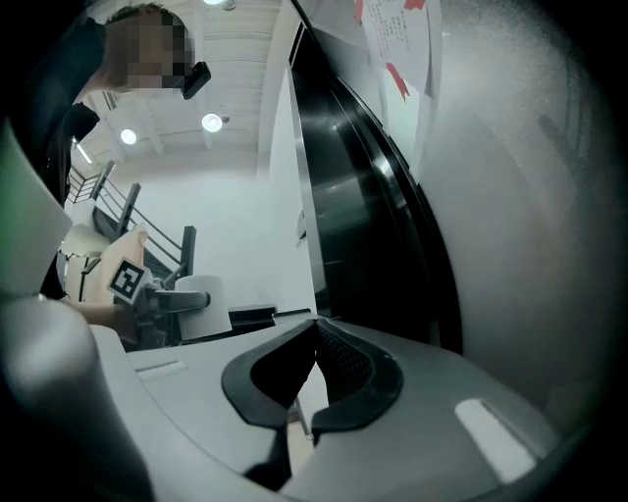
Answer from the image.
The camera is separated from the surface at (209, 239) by 314.2 centimeters.
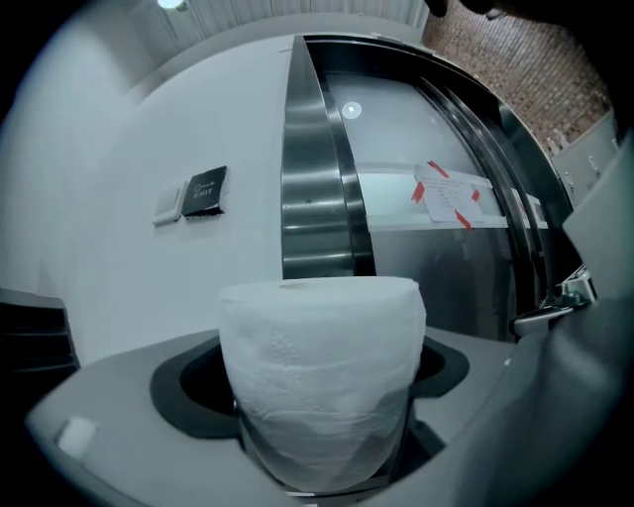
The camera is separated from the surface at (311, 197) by 16.6 centimeters.
